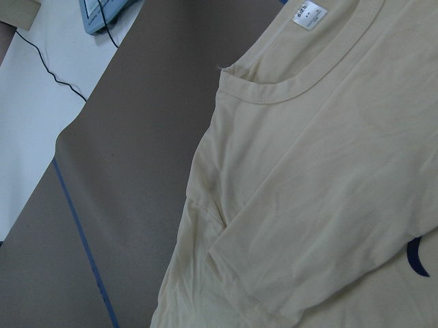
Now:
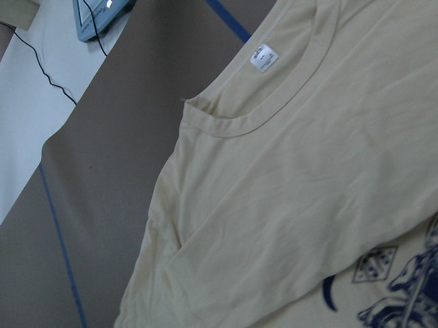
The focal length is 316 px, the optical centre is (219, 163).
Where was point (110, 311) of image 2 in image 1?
[145, 306]
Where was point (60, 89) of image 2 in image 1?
[67, 86]
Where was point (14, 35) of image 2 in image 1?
[16, 35]
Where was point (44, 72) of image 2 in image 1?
[49, 71]
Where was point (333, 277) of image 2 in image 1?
[419, 239]
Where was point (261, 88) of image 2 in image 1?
[311, 46]
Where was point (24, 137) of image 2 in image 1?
[30, 138]
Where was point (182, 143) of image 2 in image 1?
[220, 115]
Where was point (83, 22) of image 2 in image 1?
[90, 14]
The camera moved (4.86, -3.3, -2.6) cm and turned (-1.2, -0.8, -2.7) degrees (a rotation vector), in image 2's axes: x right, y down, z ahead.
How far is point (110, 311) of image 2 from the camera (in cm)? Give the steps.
Same point in image 1: (145, 306)
Lens distortion: small
With the camera's turn undone = (145, 306) rotated by (1.2, 0.8, 2.7) degrees = (144, 294)
Parallax in x = 144 − 110 = 34 px
Pixels from centre = 144 − 219 = -75 px
Depth = (focal length × move right − pixels from centre × move ahead) ÷ parallax = (316 × 4.86 − (-75) × (-2.6)) ÷ 34 = (1535.76 − 195) ÷ 34 = 1340.76 ÷ 34 = 39.4 cm
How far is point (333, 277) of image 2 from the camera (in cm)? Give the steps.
Same point in image 1: (419, 239)
Lens distortion: small
With the camera's turn undone = (419, 239) rotated by (1.2, 0.8, 2.7) degrees = (421, 242)
Parallax in x = 421 − 333 = 88 px
Pixels from centre = 421 − 219 = 202 px
Depth = (focal length × move right − pixels from centre × move ahead) ÷ parallax = (316 × 4.86 − 202 × (-2.6)) ÷ 88 = (1535.76 − (-525.2)) ÷ 88 = 2060.96 ÷ 88 = 23.4 cm
